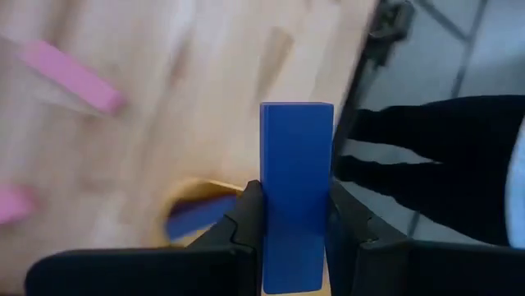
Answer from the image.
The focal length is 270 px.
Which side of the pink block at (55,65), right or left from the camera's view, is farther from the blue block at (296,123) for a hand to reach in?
left

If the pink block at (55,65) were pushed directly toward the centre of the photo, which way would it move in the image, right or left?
right

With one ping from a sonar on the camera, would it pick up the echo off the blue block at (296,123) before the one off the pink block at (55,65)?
yes

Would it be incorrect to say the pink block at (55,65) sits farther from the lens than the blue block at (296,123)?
no

